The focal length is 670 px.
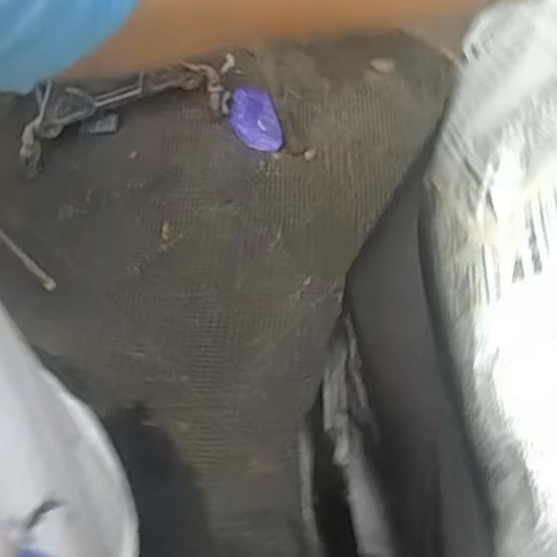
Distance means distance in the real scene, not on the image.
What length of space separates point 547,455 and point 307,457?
2.085 ft

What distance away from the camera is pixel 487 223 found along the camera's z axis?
45.4cm

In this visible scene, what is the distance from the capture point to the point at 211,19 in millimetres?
257

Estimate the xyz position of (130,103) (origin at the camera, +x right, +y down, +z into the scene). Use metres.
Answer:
(-0.422, -0.504, 1.955)

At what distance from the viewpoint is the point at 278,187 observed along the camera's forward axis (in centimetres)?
180.1

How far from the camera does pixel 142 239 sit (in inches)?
69.46

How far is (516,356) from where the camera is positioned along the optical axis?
0.419 meters

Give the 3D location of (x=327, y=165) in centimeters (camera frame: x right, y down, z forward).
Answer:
(13.5, -30.2, 178.8)

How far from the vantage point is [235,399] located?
1.531 m

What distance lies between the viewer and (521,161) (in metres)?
0.449

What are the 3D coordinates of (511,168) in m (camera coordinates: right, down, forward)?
(0.159, -0.075, 0.452)

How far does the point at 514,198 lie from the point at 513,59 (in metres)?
0.134

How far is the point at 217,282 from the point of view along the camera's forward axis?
169.0 centimetres

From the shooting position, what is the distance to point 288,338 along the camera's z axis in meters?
1.588

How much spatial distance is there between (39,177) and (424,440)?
1.528m

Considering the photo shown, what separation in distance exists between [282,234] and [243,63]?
1.898 ft

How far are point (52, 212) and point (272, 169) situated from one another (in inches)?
23.72
